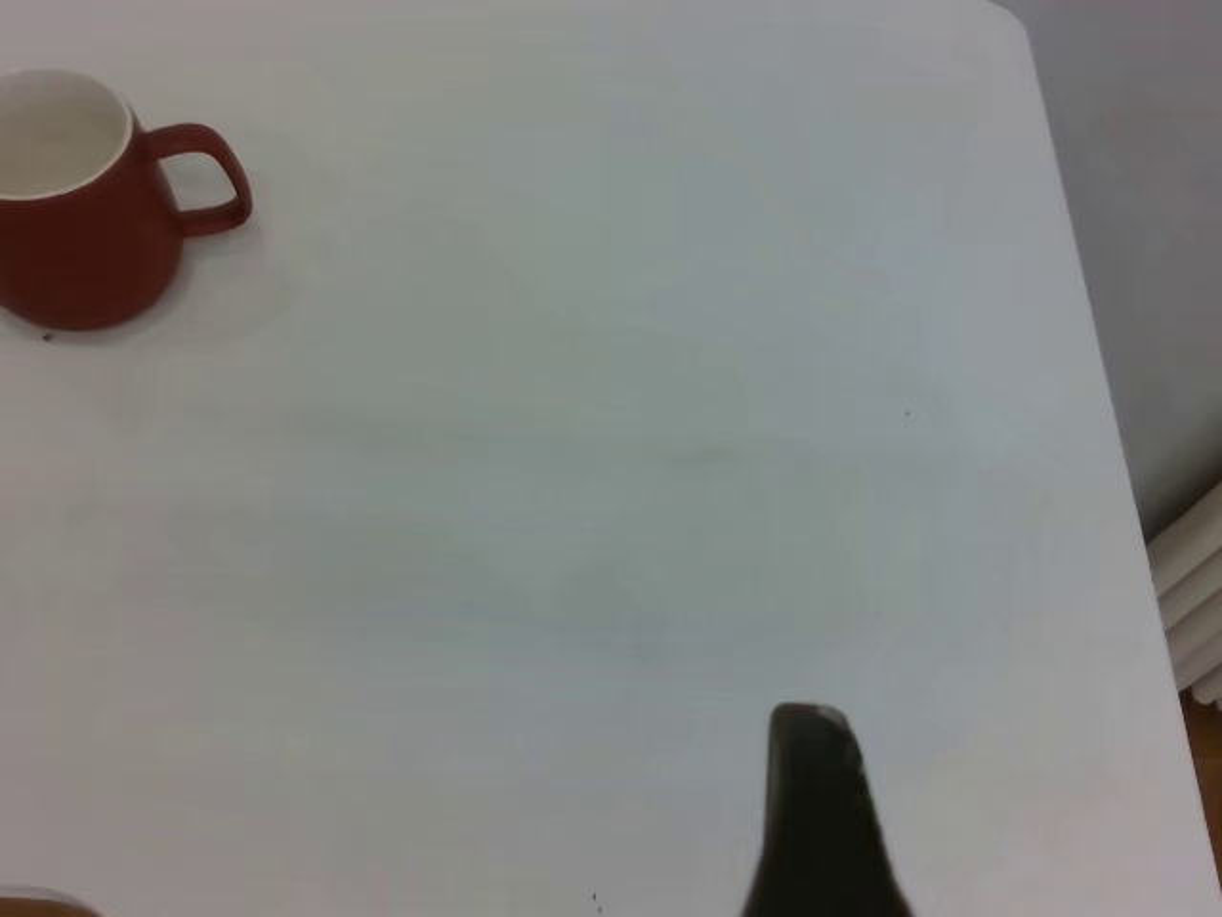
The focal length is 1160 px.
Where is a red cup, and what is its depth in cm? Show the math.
Pixel: (96, 228)
Endpoints: (126, 104), (126, 319)
Size in pixels = 319 - 104 = 215 px
True size ~ 9.9 cm
Depth = focal length * true size / size in pixels = 1160 * 9.9 / 215 = 53.4 cm
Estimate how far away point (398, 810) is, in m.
0.449
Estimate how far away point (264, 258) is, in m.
0.576
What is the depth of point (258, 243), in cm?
58.0
